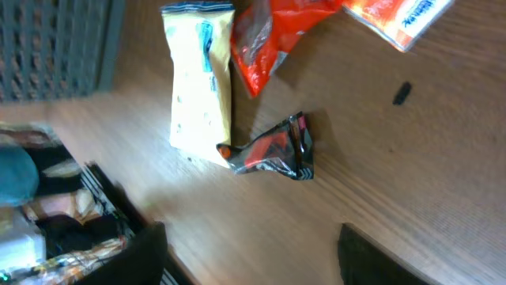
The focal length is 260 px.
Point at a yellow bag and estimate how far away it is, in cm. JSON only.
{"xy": [198, 79], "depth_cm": 35.5}
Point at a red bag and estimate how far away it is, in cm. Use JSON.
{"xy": [269, 36], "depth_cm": 27.5}
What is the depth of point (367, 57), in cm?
26.6
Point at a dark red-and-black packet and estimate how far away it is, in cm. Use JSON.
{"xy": [273, 150], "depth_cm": 31.5}
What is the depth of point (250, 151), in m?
0.334
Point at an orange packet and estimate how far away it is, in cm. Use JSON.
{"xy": [399, 17], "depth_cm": 22.1}
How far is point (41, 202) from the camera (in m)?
1.318
